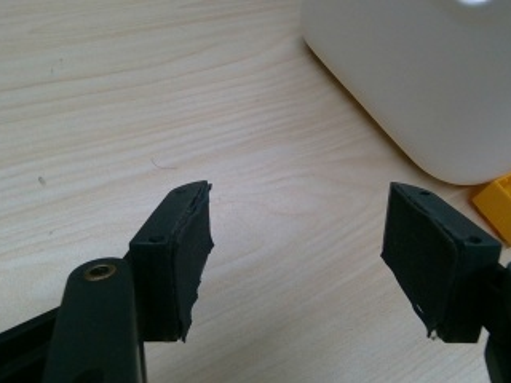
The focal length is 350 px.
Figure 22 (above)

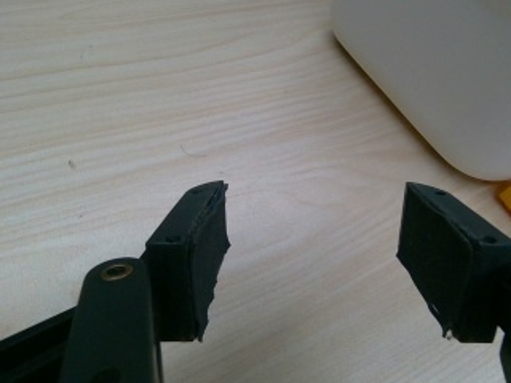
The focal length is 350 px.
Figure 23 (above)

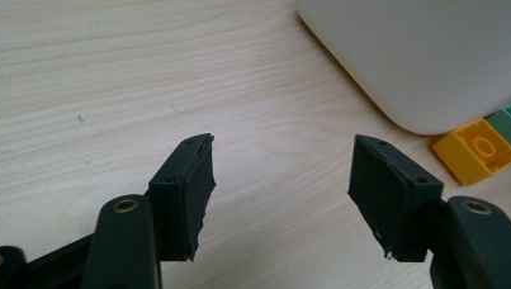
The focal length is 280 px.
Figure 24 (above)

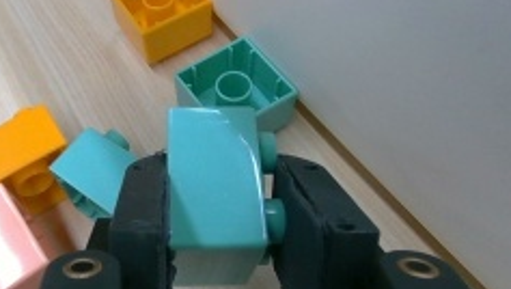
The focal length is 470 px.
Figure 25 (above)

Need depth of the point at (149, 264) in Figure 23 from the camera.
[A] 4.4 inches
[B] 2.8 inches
B
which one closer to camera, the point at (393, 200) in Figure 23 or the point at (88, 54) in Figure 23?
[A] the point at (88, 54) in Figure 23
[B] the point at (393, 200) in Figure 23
B
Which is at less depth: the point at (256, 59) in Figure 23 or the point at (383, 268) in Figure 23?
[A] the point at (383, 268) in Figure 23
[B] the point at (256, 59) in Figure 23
A
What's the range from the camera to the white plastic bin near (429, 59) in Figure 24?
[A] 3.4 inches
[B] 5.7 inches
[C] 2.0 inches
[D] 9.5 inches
B
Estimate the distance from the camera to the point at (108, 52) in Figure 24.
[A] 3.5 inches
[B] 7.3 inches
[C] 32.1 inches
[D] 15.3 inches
B
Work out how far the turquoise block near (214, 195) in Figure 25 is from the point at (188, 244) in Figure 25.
0.5 inches
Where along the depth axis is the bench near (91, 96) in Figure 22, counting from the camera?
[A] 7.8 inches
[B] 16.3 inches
A
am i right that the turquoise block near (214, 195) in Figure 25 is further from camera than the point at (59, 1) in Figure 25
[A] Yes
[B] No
B
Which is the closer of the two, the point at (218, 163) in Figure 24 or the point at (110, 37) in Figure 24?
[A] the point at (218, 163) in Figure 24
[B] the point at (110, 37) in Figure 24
A
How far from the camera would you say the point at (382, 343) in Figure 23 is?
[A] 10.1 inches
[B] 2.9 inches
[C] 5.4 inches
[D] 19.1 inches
C
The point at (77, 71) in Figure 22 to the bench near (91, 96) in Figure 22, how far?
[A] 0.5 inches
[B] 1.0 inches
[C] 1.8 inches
B
